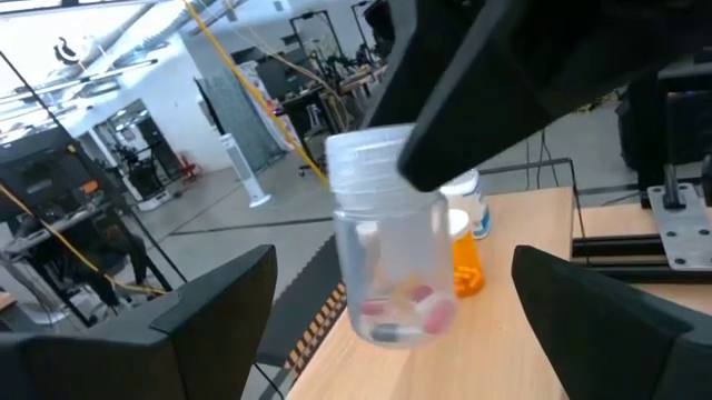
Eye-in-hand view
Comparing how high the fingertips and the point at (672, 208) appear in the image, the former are lower.
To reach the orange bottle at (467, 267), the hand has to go right.
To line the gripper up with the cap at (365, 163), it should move 0.8 cm left and 3.3 cm up.
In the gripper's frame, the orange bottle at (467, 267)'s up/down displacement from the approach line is 9.9 cm down.
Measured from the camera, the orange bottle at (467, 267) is 30.4 cm away.
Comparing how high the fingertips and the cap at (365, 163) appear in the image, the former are lower.
